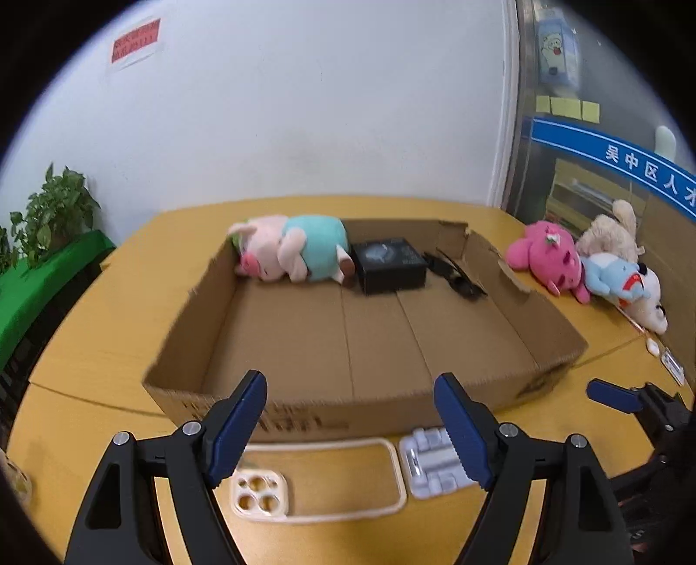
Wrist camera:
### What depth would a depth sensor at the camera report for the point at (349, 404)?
0.171 m

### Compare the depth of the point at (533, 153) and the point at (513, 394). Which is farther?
The point at (533, 153)

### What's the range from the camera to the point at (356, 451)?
0.214 m

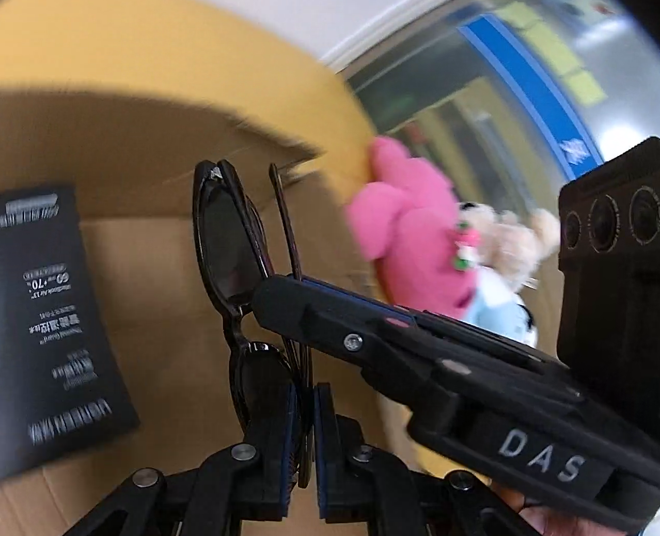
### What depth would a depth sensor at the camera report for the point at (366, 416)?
0.165 m

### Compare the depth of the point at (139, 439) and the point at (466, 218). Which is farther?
The point at (466, 218)

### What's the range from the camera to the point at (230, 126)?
0.138 m

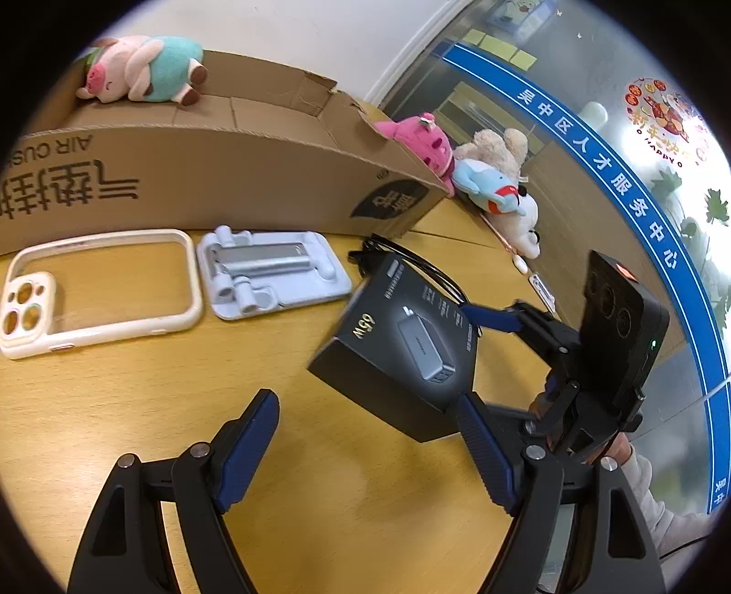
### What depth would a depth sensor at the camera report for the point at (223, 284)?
0.140 m

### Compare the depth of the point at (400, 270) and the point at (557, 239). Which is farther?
The point at (557, 239)

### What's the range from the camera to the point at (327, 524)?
0.118 m

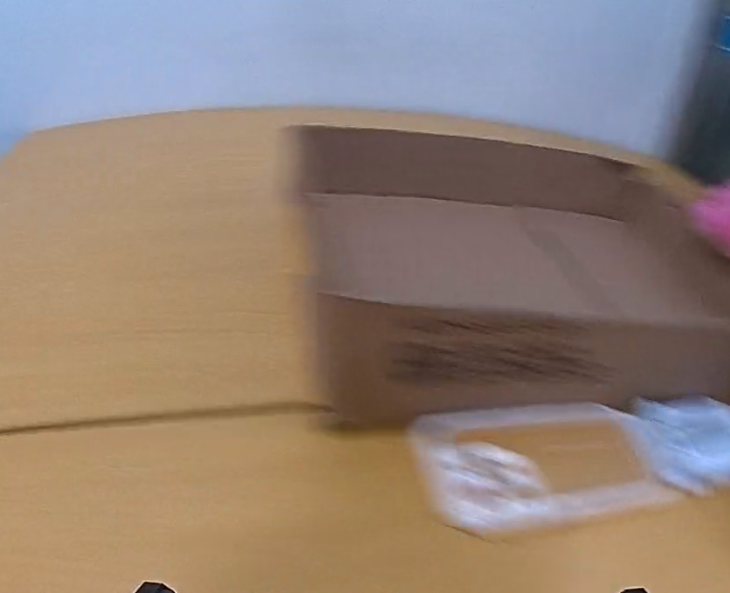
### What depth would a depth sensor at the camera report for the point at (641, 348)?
0.282 m

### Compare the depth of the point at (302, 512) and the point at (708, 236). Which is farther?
The point at (708, 236)

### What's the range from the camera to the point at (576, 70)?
1.005 m

